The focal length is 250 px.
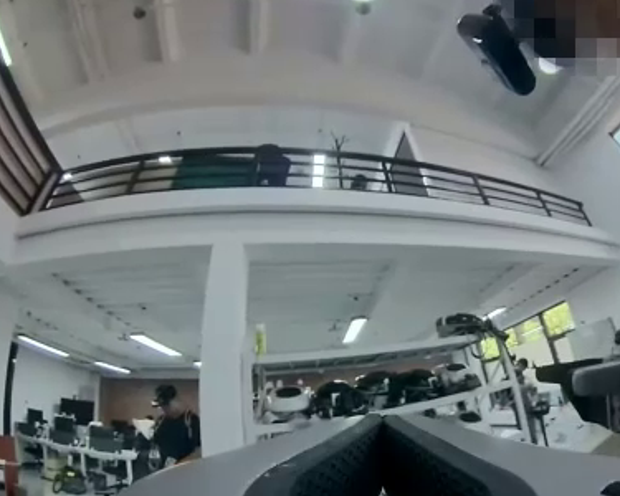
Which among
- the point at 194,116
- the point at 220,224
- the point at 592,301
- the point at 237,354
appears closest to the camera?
the point at 237,354

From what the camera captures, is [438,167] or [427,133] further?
[427,133]

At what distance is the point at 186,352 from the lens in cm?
481.0

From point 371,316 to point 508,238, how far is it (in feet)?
7.21

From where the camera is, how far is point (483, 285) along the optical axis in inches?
129.59

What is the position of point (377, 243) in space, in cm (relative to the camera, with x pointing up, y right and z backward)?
(4.1, 52.2, -190.8)

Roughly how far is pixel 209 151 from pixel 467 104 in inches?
179.58

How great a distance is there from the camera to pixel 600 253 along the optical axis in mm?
2114

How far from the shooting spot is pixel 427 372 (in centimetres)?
158.1

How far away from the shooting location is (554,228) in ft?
6.94

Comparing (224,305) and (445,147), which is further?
(445,147)

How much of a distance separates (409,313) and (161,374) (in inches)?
244.89

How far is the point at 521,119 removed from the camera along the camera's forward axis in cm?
406.5

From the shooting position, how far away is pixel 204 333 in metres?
1.49

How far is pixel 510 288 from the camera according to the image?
352.9 cm

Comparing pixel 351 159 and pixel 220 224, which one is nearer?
pixel 220 224

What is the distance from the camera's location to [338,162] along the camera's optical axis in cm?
278.8

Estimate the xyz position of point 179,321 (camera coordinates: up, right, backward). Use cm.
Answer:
(-100.9, -196.0, -355.1)

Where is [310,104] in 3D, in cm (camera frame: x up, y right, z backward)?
(204.9, -7.1, -349.7)

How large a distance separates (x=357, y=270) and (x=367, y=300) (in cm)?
81.1

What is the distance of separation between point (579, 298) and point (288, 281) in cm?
518.4

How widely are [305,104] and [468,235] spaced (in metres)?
2.89

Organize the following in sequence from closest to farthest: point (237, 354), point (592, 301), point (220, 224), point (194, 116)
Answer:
point (237, 354) → point (220, 224) → point (592, 301) → point (194, 116)
